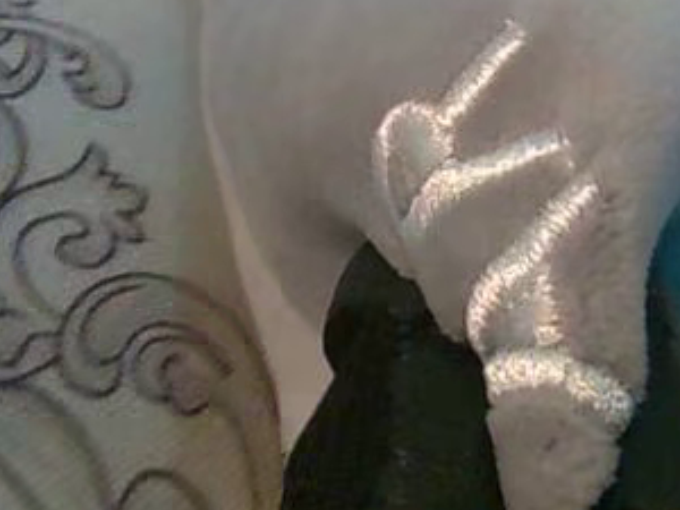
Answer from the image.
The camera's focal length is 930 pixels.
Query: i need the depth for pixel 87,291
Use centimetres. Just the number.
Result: 18.7
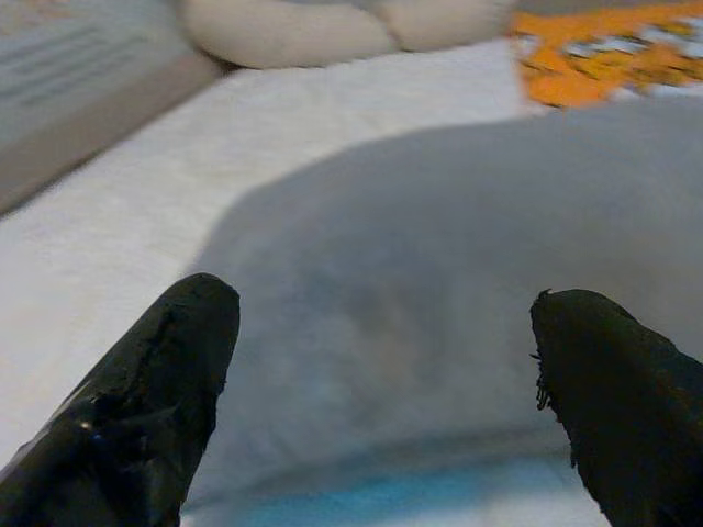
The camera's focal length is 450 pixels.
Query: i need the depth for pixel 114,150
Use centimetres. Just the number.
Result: 78.1
